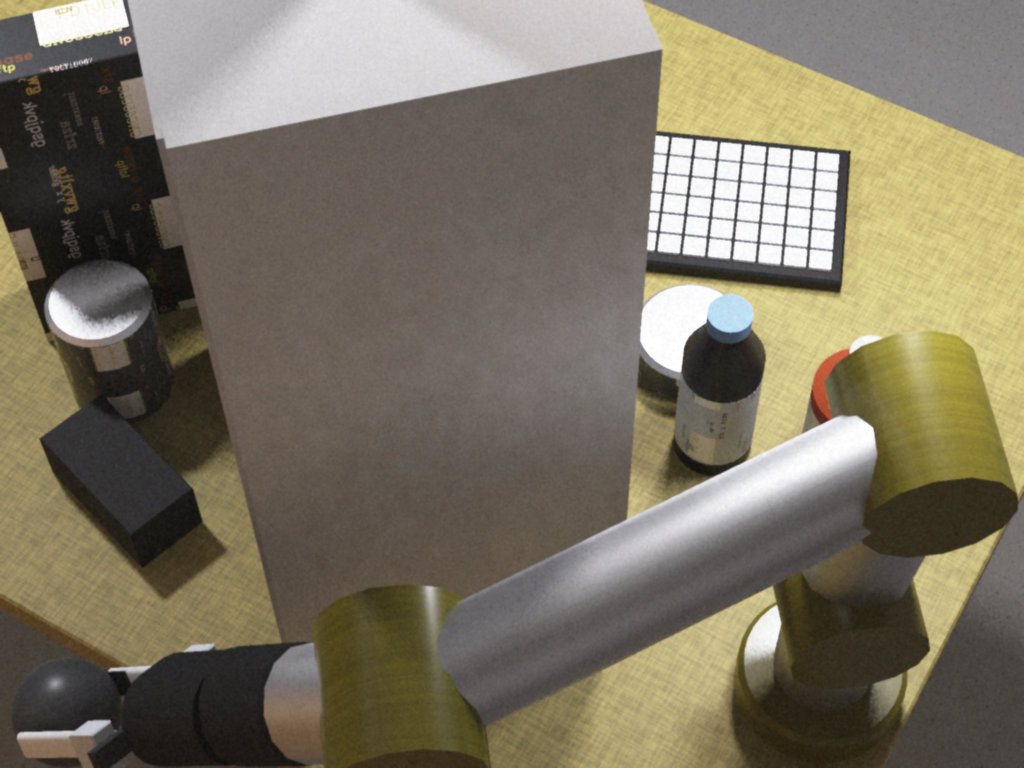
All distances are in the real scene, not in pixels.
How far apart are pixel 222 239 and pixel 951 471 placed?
15.23 inches

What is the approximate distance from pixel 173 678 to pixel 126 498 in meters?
0.268

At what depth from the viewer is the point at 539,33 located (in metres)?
0.901

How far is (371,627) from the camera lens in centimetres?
102.4

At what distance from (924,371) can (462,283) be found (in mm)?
251

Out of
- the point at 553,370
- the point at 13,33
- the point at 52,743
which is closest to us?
the point at 553,370

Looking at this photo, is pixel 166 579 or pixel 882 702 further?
pixel 166 579

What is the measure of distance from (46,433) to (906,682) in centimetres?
60.9

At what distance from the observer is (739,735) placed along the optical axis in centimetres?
132.3

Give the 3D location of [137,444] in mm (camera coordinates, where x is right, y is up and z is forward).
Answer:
(-260, -42, 1393)

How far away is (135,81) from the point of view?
1300 mm

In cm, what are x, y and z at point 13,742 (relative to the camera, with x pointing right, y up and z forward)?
(-50.4, -36.2, 203.1)

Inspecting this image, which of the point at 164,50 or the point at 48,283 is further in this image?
the point at 48,283

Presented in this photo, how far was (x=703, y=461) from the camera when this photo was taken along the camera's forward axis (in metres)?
1.416

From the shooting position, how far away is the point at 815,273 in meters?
1.507

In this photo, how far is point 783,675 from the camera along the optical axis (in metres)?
1.290

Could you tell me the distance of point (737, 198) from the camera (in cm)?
154.7
